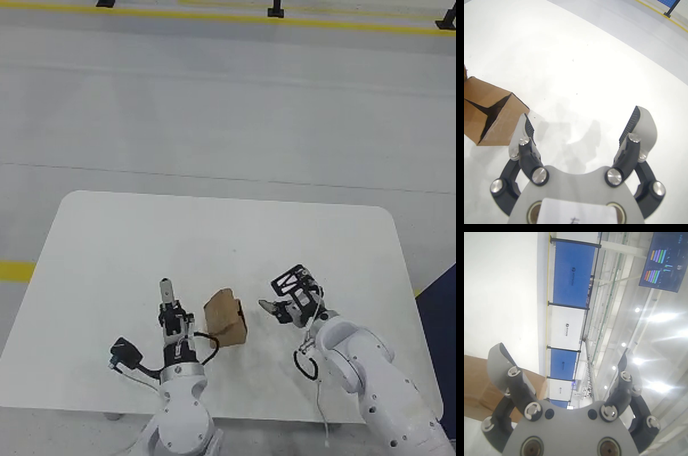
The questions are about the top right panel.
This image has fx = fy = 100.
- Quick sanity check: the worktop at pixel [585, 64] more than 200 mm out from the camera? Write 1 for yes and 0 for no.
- 1
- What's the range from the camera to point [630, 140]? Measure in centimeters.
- about 7.2 cm
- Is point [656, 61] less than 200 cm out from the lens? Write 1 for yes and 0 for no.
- 1
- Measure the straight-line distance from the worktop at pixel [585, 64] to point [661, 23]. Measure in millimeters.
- about 2419 mm
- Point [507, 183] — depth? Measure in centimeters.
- about 6.7 cm
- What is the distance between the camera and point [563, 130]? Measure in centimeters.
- about 22.0 cm
